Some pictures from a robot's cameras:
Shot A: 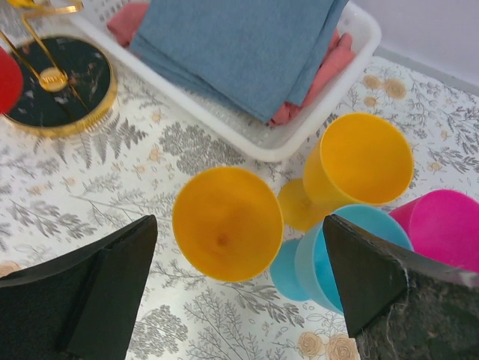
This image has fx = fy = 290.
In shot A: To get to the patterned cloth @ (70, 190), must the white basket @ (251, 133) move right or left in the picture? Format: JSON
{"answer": "left"}
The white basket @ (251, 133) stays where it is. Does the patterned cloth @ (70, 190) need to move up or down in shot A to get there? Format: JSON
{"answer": "up"}
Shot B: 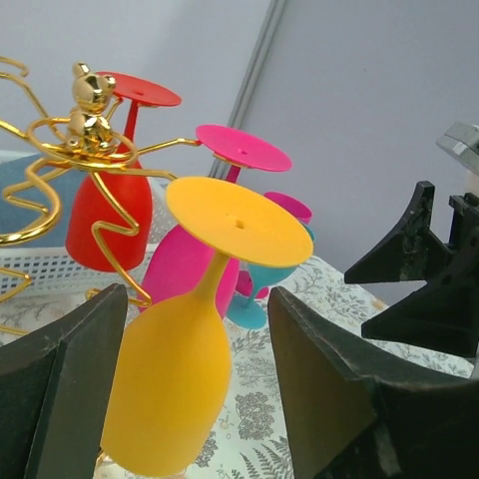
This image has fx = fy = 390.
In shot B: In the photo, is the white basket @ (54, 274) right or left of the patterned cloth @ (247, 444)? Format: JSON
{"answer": "left"}
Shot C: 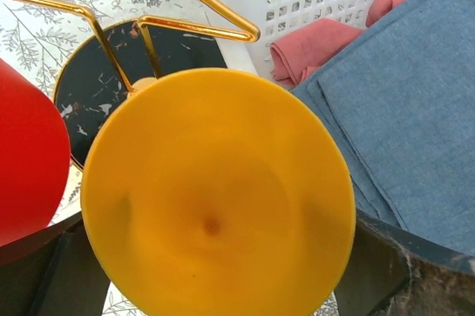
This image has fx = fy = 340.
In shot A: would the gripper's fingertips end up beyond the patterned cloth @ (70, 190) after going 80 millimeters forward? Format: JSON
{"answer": false}
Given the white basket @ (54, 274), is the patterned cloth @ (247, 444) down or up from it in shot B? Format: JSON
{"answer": "down"}
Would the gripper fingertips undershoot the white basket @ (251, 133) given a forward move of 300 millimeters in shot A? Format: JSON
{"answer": false}
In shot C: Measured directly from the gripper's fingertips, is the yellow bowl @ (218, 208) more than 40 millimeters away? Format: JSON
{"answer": false}
